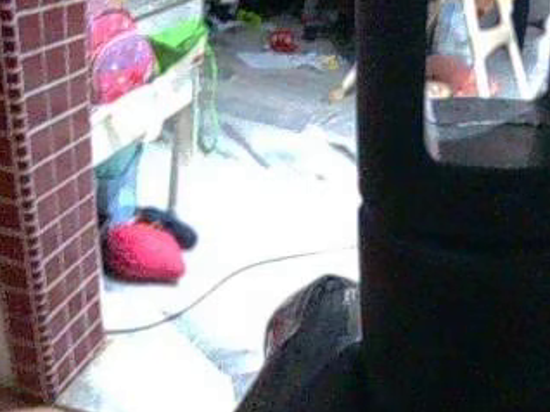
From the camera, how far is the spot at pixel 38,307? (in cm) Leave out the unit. 113.0
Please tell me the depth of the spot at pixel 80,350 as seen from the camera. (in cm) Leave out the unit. 127.5
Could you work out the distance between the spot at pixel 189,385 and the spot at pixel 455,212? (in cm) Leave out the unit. 128.8
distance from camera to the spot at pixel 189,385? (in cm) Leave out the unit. 129.1
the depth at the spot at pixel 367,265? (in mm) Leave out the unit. 62
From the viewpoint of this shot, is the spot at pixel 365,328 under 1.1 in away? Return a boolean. false
